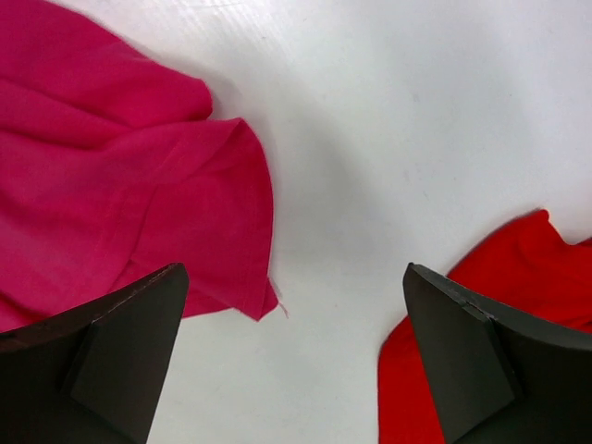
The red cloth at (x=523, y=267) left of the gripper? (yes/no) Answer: No
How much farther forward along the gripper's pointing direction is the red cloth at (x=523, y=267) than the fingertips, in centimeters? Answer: Still 7.5 cm.
